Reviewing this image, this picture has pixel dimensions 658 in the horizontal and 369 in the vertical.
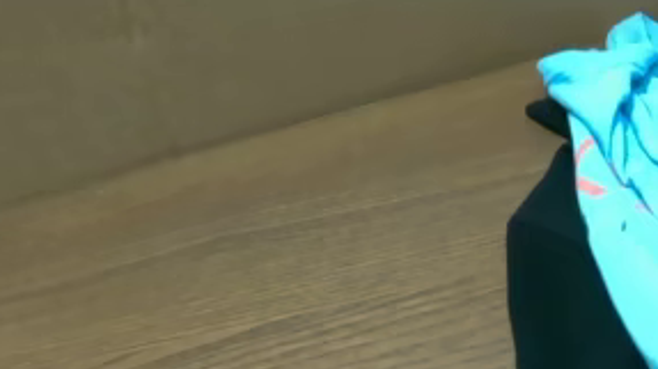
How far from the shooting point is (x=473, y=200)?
46.6 centimetres

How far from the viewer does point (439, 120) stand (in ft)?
1.87

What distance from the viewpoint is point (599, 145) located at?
0.45 m

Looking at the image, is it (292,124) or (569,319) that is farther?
(292,124)

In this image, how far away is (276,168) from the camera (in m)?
0.57

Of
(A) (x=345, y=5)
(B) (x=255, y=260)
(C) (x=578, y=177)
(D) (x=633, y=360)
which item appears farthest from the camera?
(A) (x=345, y=5)

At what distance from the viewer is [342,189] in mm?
517

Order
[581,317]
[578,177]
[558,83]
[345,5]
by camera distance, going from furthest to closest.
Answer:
[345,5] → [558,83] → [578,177] → [581,317]

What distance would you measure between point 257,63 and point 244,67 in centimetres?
1.2

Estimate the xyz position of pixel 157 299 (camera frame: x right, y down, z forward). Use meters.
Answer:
(-0.108, 0.071, 0.458)

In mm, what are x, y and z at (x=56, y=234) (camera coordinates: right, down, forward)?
(-216, 40, 570)

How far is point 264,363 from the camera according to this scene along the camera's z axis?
383 millimetres

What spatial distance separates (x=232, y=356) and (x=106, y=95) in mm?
300

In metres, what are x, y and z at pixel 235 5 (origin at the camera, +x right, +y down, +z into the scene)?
(-0.075, -0.141, 0.576)

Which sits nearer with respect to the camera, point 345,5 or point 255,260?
point 255,260

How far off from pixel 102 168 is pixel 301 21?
22.0 centimetres

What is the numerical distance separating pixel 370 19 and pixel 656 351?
0.35 meters

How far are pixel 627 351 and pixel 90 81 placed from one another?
1.466 ft

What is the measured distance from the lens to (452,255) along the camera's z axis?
1.388 feet

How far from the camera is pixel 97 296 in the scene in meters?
0.48

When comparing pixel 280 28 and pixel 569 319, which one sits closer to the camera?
pixel 569 319

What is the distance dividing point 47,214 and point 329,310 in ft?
1.03

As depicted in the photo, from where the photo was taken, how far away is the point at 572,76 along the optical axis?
1.657 feet
